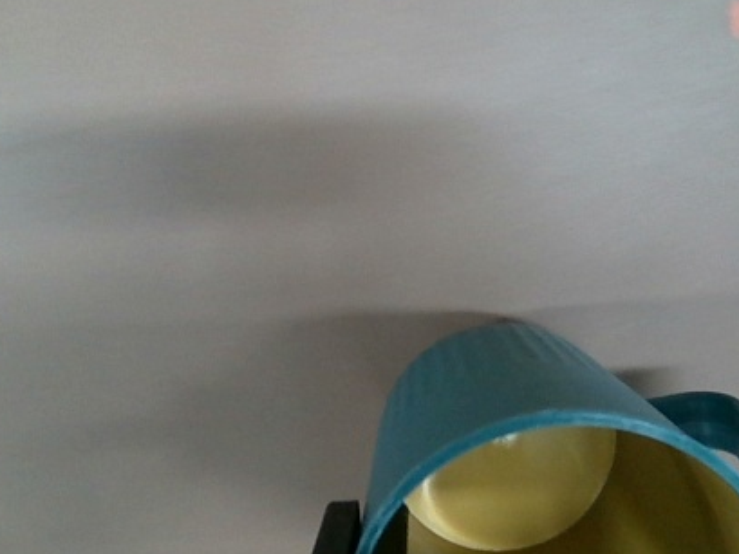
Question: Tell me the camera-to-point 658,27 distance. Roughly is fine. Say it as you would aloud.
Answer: twenty-one centimetres

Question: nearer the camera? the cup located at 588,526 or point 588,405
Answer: point 588,405

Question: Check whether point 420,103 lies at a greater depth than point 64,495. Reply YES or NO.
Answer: NO

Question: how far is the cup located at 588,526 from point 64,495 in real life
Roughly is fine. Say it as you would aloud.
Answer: nineteen centimetres

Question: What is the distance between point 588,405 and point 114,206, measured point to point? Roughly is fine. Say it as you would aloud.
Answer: seventeen centimetres

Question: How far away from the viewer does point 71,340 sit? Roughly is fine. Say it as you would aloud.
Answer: twenty-five centimetres

